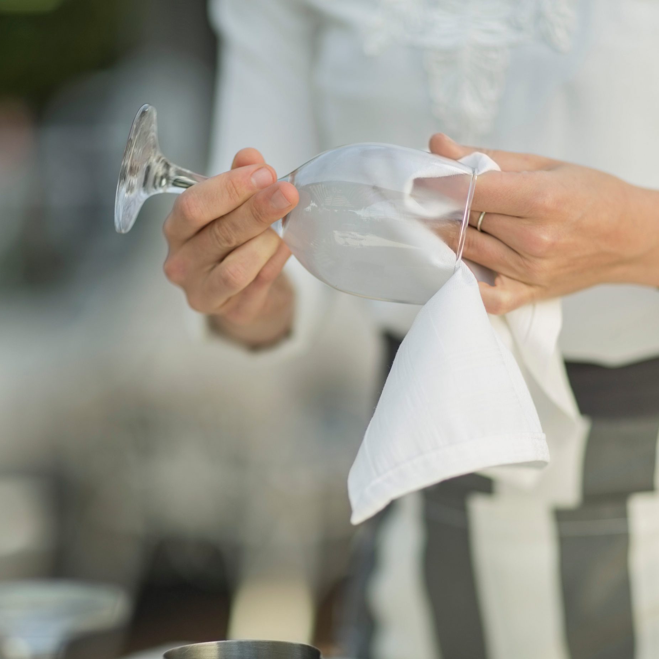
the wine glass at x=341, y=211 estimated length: 0.192 metres
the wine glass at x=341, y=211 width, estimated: 0.076 metres
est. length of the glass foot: 0.077 metres
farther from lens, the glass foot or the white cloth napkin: the glass foot
